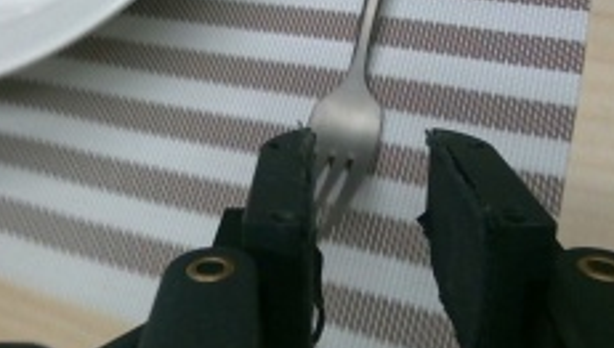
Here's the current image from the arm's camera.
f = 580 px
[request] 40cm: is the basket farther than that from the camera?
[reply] Not in view.
[request] Where in the image do you see the fork, and how far from the camera (in centimetres)?
[reply] (370,19), 18.9cm
